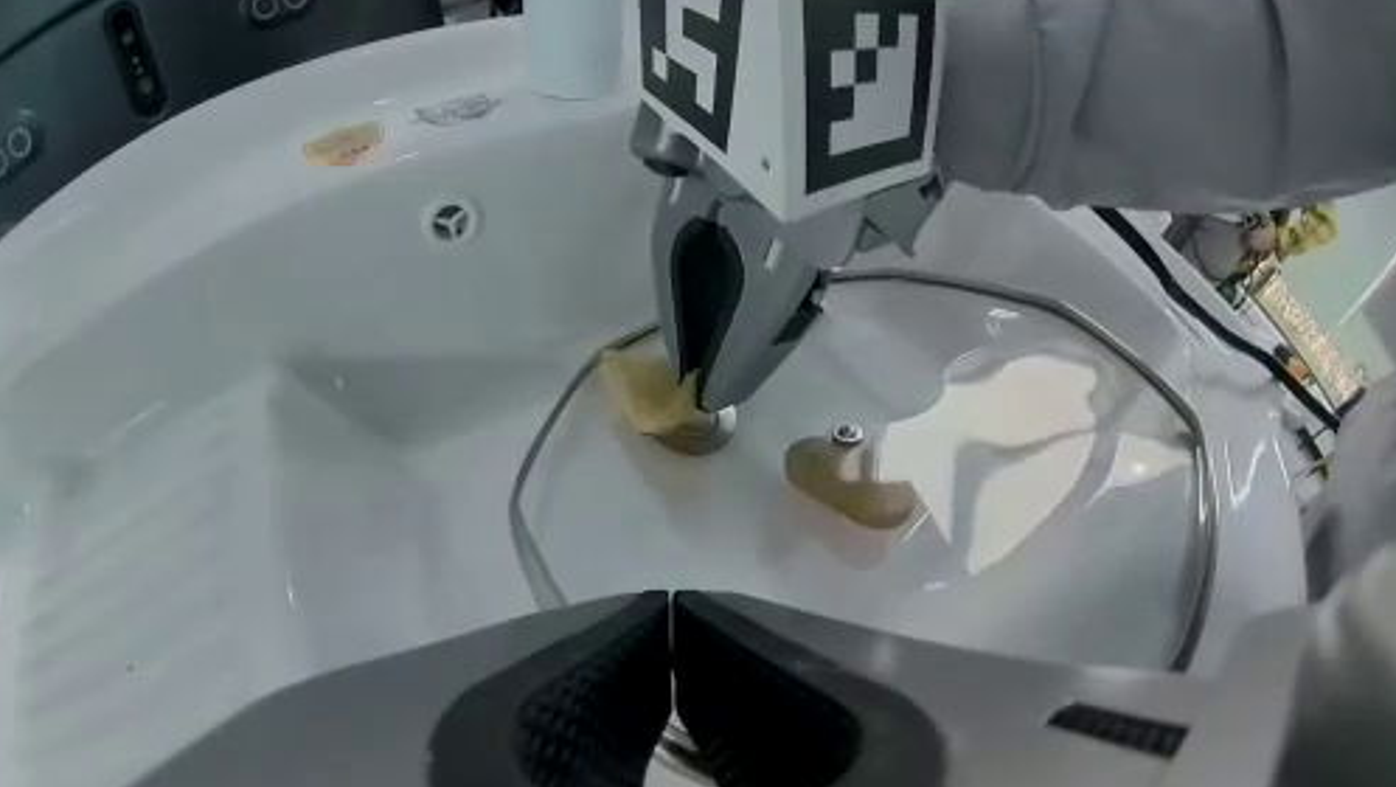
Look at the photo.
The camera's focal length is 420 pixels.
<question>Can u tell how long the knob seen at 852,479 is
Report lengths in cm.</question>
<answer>5.8</answer>
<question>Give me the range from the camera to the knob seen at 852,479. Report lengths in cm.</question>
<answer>19.3</answer>
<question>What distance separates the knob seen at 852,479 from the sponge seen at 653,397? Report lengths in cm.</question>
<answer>10.8</answer>
